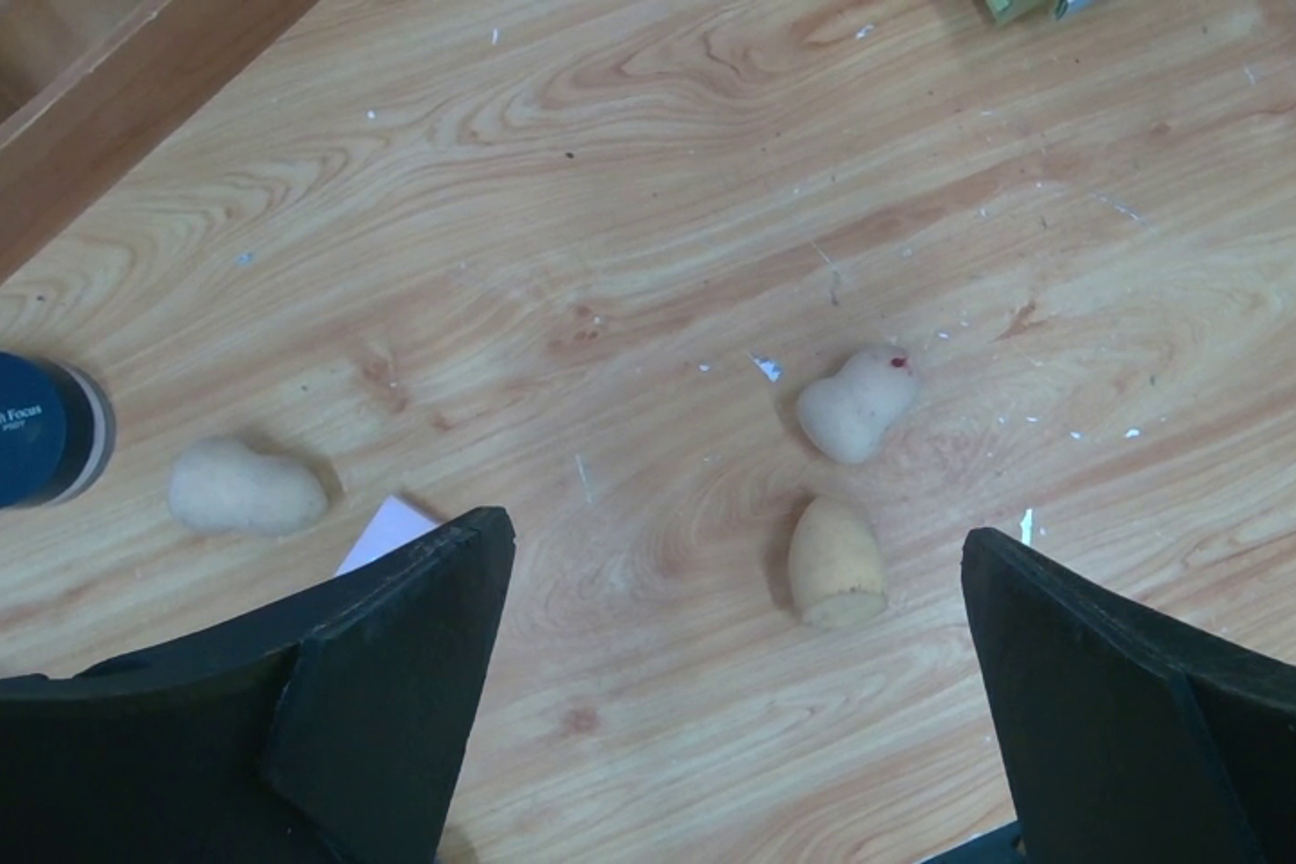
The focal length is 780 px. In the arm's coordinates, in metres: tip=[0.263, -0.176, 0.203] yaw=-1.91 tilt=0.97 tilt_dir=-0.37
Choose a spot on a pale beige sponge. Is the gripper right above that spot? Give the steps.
Pale beige sponge: pixel (834, 548)
Spot straight below the gripper: (723, 522)
Offset right in the image: about 0.043 m
Offset up in the image: about -0.009 m
Image right, in the arm's axes = (cos(yaw), sin(yaw)) = (cos(-1.91), sin(-1.91)) = (-0.333, -0.943)
Image up, in the arm's axes = (-sin(yaw), cos(yaw)) = (0.943, -0.333)
Move = offset right * image right + offset up * image up = 0.043 * (-0.333, -0.943) + (-0.009) * (0.943, -0.333) = (-0.023, -0.038) m
Target = tip + move = (0.263, -0.176) + (-0.023, -0.038) = (0.240, -0.214) m
Length of the move = sqrt((-0.023)^2 + (-0.038)^2) = 0.044 m
Lined up (within 0.02 m)? 0.044 >= 0.02, so no
